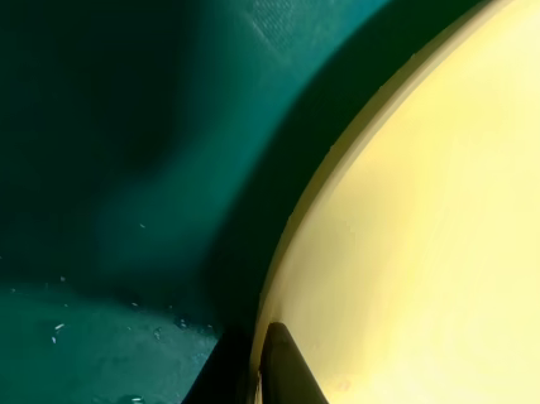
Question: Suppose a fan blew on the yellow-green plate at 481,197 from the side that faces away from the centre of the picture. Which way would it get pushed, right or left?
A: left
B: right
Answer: A: left

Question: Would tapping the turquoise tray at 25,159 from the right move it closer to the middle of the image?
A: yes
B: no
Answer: B: no

